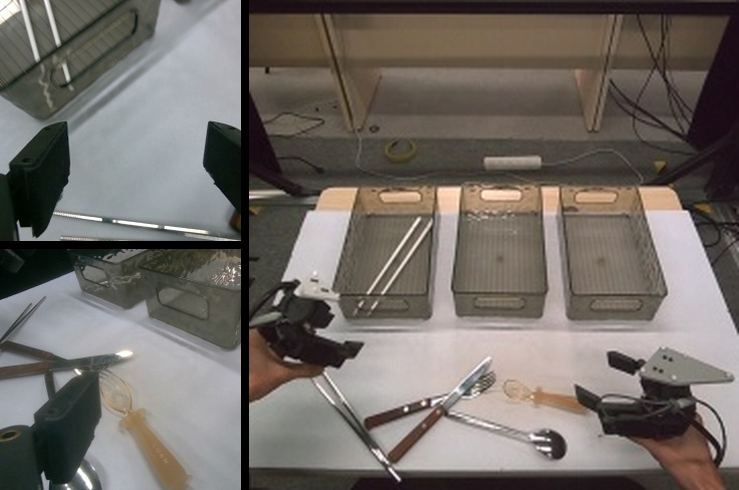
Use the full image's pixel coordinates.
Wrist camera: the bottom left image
For this image, determine the depth of the handle at pixel (152, 449). Reply in plain English. The camera sees the handle at pixel (152, 449) at a depth of 0.177m.
For this image, determine the depth of the spot at (81, 390). Reply in plain English. The camera sees the spot at (81, 390) at a depth of 0.083m.
For this image, determine the depth of the spot at (101, 328). Reply in plain English. The camera sees the spot at (101, 328) at a depth of 0.346m.
For this image, determine the depth of the spot at (130, 392). Reply in plain English. The camera sees the spot at (130, 392) at a depth of 0.237m.
